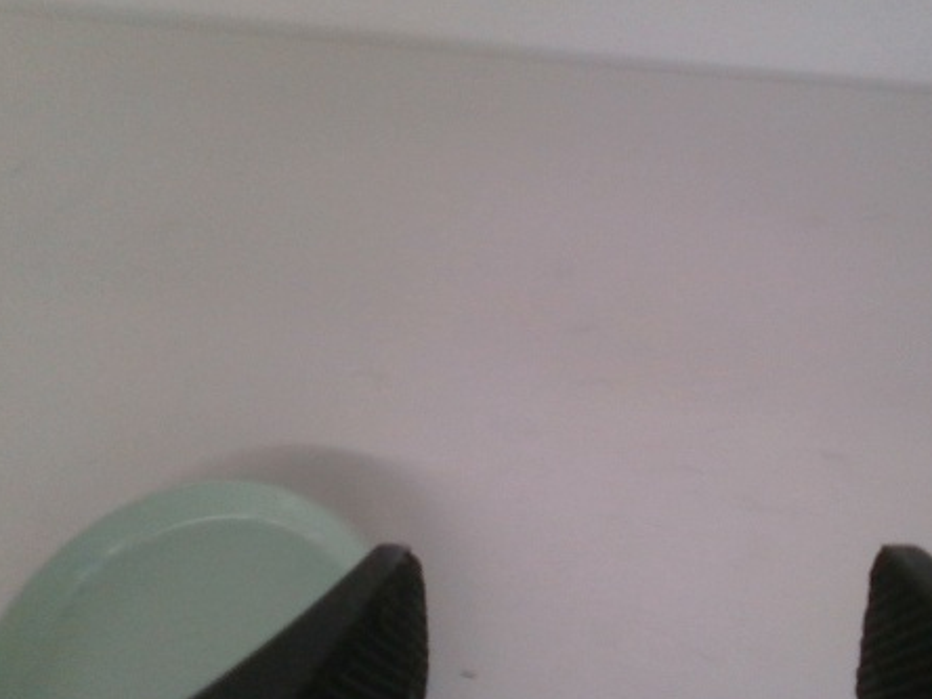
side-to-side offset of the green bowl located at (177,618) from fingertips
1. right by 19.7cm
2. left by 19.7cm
2. left by 19.7cm
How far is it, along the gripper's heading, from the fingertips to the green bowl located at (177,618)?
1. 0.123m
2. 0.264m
2. 0.264m
